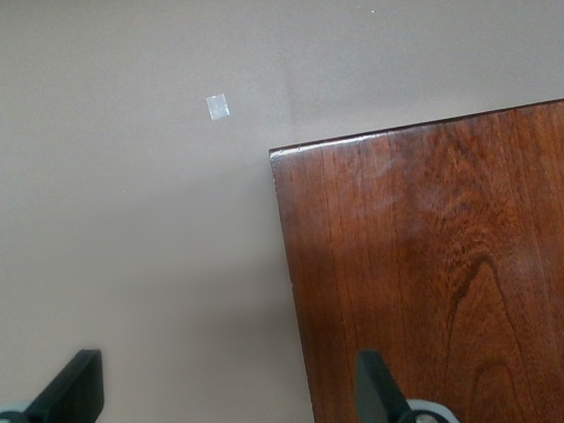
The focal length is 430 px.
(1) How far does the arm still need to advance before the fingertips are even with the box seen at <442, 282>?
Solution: Along where the gripper points, the separation between its tips and the box seen at <442, 282> is 18.3 cm.
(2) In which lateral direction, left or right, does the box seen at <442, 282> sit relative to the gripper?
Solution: Horizontally, the box seen at <442, 282> is offset from the gripper to the right.
